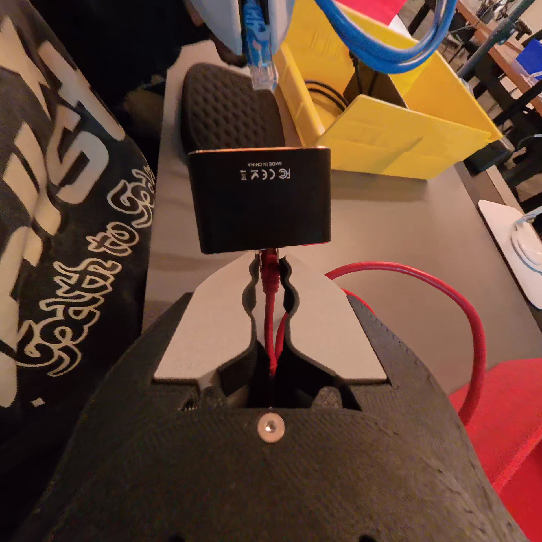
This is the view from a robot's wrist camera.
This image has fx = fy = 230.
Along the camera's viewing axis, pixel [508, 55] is 149.2cm out.
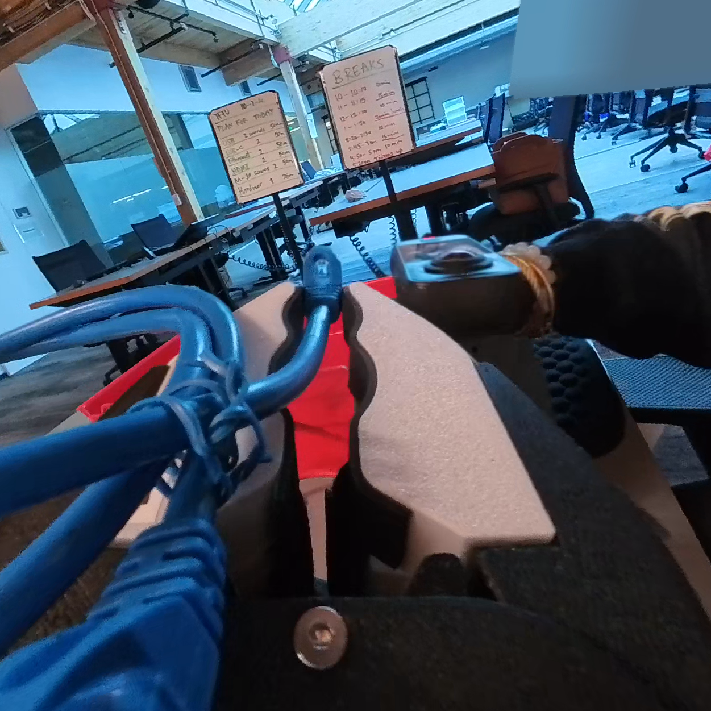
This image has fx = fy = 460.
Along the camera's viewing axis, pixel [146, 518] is 6.7cm out.
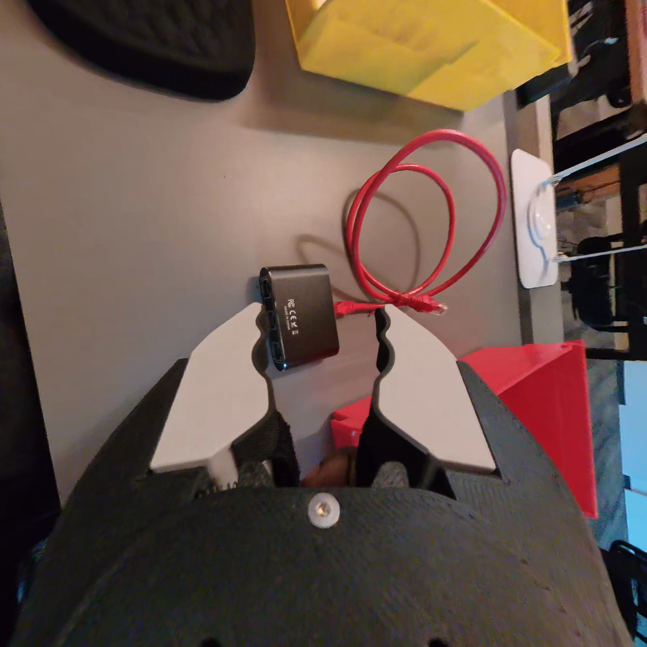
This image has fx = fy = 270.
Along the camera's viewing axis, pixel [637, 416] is 330.9cm out.
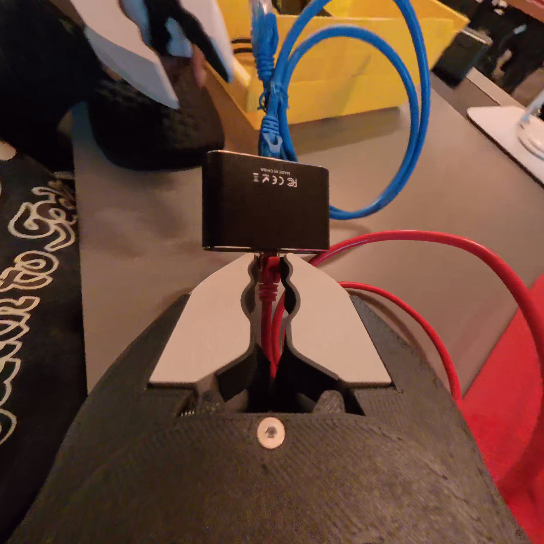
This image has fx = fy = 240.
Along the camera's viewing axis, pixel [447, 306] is 21.6cm out.
